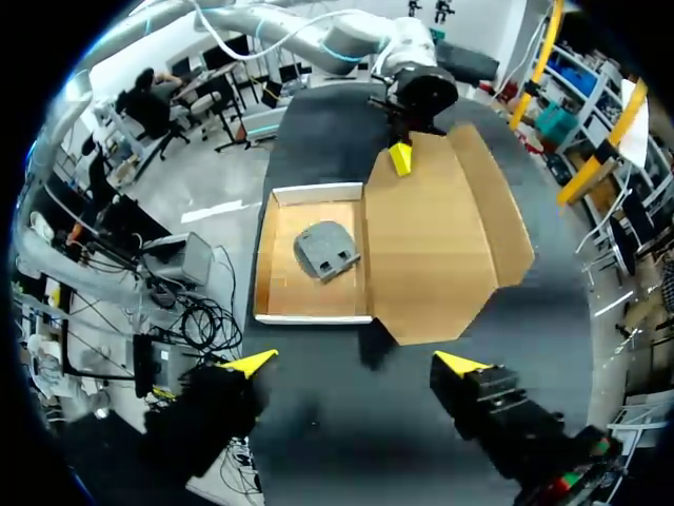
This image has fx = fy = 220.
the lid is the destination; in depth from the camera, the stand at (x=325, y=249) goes closer
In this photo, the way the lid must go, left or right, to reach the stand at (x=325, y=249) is left.
